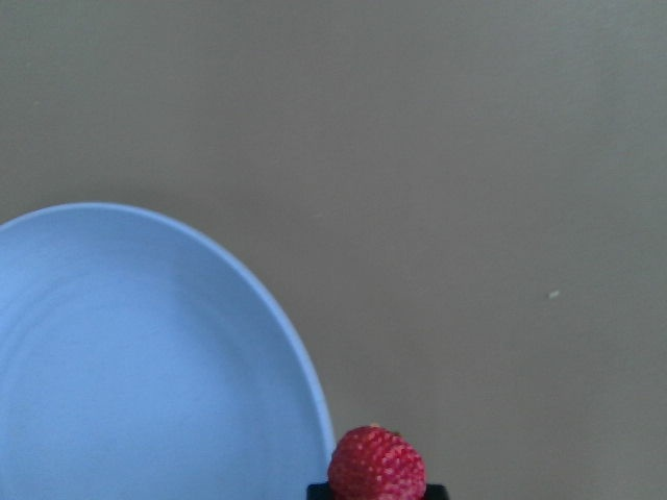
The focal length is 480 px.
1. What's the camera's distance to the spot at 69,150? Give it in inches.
10.1
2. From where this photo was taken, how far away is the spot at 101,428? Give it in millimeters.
236
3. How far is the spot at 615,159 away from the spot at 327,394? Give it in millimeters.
159
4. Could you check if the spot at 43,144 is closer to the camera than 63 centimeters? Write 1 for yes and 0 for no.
1
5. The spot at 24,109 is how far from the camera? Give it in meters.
0.266
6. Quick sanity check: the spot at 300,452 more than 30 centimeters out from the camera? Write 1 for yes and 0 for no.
0
